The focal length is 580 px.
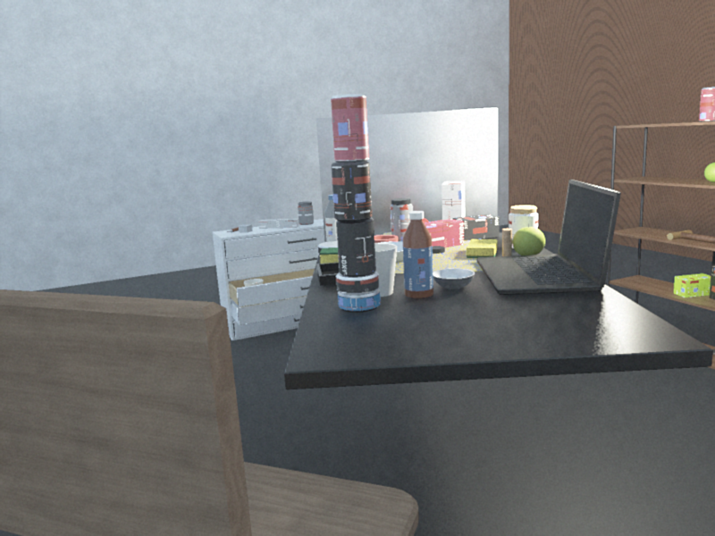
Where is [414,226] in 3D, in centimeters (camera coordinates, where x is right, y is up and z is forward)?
(11.7, 8.6, 118.9)

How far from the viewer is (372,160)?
7.026 feet

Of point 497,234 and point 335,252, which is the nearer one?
point 335,252

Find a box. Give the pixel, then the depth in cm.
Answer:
[480, 226], 178.7 cm

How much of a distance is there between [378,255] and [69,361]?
33.90 inches

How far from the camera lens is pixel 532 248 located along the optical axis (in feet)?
4.881

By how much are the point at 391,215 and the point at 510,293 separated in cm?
70.2

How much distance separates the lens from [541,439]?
1.764 m

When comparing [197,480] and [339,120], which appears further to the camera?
[339,120]

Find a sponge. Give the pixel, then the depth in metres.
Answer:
[482,248], 1.527 metres

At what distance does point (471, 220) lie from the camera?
5.816ft

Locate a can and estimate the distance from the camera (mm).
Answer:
[351,191], 1078 mm

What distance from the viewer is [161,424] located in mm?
360

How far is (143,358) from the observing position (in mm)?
352

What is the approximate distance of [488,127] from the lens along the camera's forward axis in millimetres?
2117

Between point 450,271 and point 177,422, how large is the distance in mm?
1014

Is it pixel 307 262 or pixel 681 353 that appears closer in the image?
pixel 681 353

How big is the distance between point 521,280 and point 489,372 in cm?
43.6

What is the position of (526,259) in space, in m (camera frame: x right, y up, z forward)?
(0.421, 0.021, 1.433)

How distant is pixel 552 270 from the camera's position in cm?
131.5
